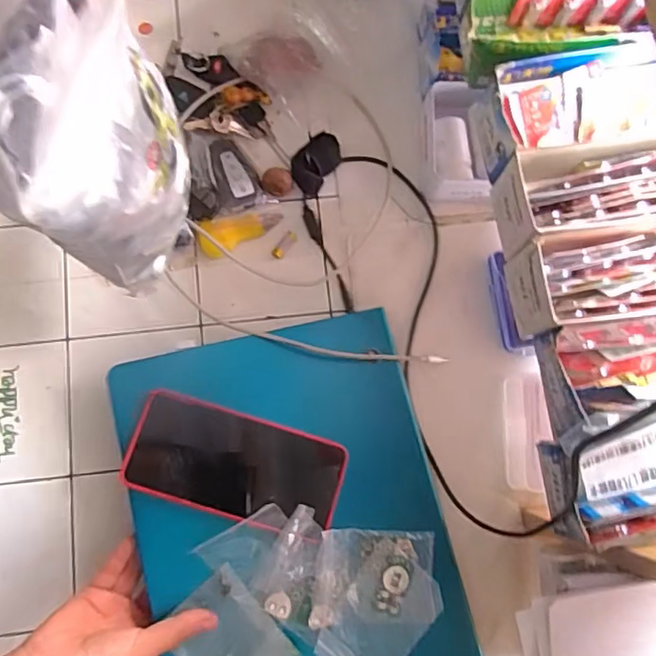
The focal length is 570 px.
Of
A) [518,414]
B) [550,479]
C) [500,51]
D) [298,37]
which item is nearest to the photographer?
[550,479]

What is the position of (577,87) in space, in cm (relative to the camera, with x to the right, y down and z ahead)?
(18.0, -17.3, 41.0)

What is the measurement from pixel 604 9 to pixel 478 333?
27.6 cm

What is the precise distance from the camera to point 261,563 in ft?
1.407

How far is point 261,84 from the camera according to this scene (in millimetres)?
537

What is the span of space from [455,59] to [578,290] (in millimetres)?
298

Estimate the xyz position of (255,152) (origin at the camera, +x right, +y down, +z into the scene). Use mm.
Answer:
(-70, -170, 553)

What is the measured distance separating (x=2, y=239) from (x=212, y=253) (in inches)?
7.75

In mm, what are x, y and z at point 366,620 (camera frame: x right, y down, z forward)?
(30, 224, 436)

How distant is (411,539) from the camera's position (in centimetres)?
45.6

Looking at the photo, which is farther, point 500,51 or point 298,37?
point 298,37

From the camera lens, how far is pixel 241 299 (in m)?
0.524

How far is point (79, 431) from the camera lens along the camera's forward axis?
0.500 m

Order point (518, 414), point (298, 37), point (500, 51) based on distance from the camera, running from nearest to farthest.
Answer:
point (500, 51) → point (518, 414) → point (298, 37)

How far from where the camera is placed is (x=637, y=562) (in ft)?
1.049

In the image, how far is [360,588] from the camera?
44.0 cm

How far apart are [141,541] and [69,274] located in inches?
9.81

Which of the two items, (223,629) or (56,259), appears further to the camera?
(56,259)

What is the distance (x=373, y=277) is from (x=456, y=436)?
0.162 m

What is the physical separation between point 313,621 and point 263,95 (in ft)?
1.542

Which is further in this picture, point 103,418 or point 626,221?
point 103,418

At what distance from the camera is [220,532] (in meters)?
0.428

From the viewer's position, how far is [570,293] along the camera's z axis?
37.8 centimetres
